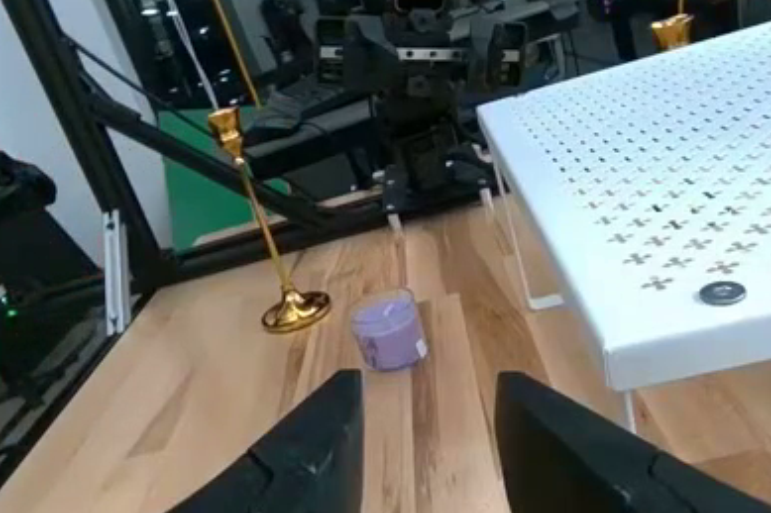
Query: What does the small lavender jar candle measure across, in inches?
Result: roughly 1.8 inches
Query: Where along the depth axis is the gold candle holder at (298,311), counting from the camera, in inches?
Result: roughly 23.5 inches
